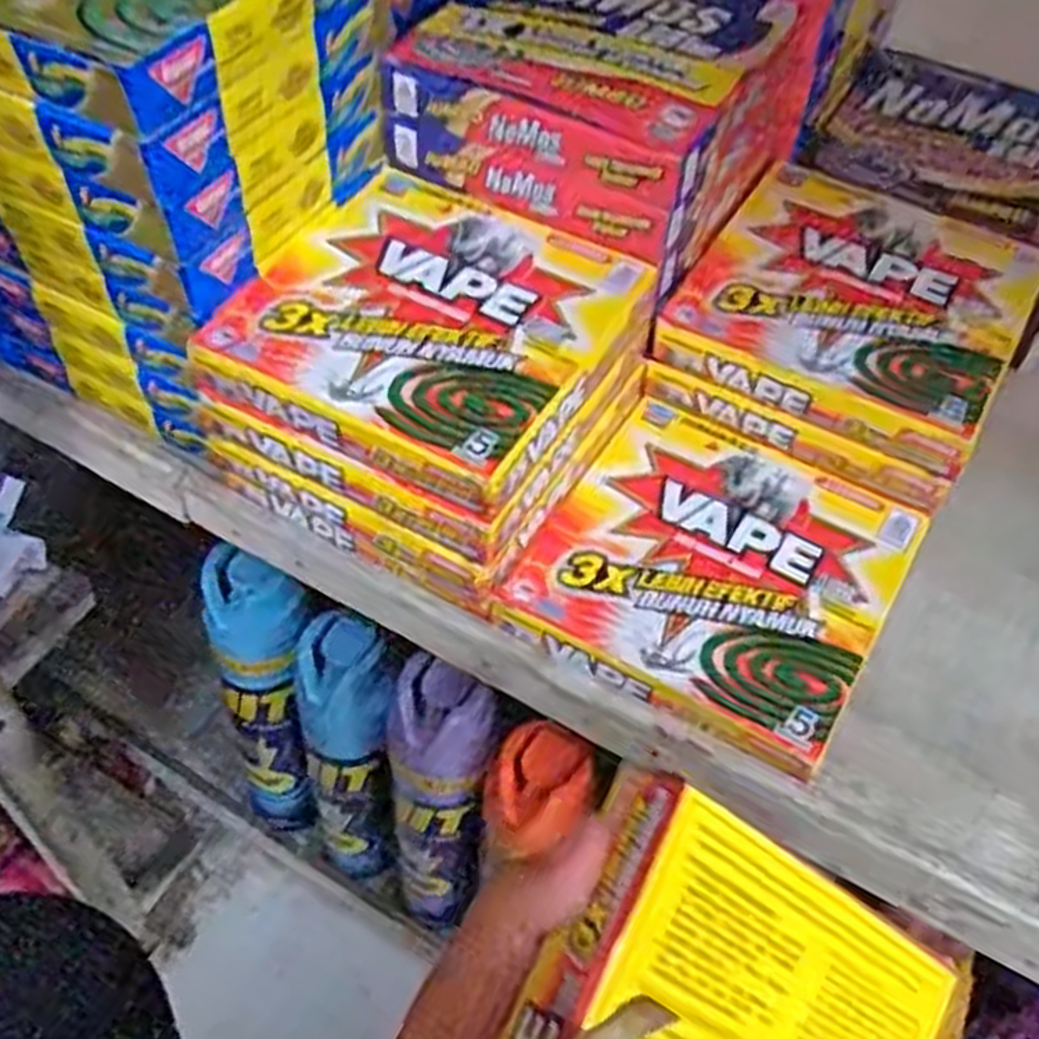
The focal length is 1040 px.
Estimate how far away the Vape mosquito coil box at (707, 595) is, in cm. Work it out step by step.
Endpoints: (568, 488), (876, 642)
True size: about 14.0 cm
Apparent size = sqrt((876 - 568)^2 + (642 - 488)^2) = 344 px
Distance = focal length * true size / apparent size = 1040 * 14.0 / 344 = 42.3 cm
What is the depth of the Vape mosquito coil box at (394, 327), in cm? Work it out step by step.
Endpoints: (190, 360), (657, 274)
True size: about 18.8 cm
Apparent size = sqrt((657 - 190)^2 + (360 - 274)^2) = 475 px
Distance = focal length * true size / apparent size = 1040 * 18.8 / 475 = 41.2 cm
